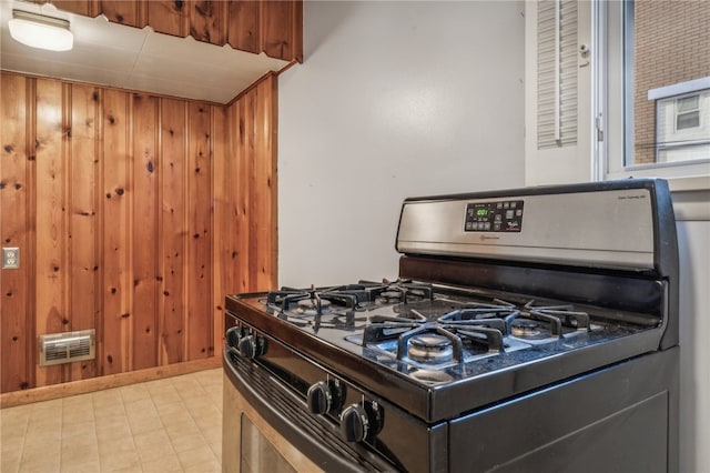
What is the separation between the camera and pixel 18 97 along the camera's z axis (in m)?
2.56

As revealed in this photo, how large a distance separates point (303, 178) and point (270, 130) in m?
0.41

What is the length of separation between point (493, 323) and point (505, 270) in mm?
372

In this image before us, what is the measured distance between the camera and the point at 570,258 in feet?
3.18

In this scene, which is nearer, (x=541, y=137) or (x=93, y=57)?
(x=541, y=137)

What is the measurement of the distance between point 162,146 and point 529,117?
2.53 metres

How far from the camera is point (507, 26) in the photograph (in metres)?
1.33

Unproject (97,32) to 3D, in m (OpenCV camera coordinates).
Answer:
(-1.19, -0.94, 2.03)

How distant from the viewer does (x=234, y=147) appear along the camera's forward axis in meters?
3.04

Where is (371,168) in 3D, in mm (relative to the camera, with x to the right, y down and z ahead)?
(67, -285, 1840)

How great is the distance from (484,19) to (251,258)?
1925 millimetres

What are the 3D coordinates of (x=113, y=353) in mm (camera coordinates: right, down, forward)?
(-1575, 764, 2871)

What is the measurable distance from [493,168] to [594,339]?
2.42 ft

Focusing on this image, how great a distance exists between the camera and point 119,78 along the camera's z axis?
2.64m

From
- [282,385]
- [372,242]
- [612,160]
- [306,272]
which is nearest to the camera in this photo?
[282,385]

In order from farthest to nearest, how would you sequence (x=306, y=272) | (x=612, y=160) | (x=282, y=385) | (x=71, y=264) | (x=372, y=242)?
(x=71, y=264), (x=306, y=272), (x=372, y=242), (x=612, y=160), (x=282, y=385)

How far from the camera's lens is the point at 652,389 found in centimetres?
81

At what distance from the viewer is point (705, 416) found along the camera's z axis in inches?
35.2

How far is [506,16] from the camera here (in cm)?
134

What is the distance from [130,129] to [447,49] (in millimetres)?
2260

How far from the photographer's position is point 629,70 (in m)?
1.16

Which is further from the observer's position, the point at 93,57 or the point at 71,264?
the point at 71,264

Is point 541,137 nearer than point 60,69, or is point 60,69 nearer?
point 541,137
